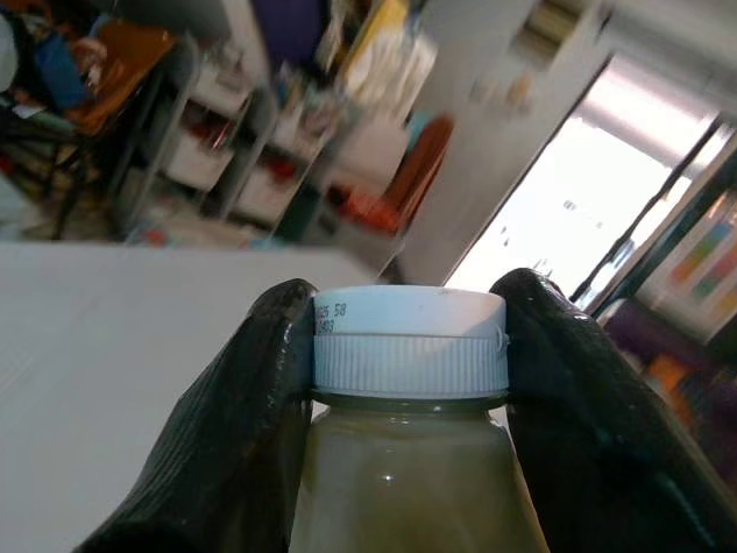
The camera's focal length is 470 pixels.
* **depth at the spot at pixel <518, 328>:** 0.08 m.
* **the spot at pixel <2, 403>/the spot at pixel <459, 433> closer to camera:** The spot at pixel <459, 433>.
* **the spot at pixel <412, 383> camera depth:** 0.08 m.
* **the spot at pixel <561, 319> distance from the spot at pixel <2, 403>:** 0.24 m.
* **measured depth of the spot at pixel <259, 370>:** 0.07 m.
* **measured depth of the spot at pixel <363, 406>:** 0.08 m.
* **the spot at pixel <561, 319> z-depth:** 0.08 m.
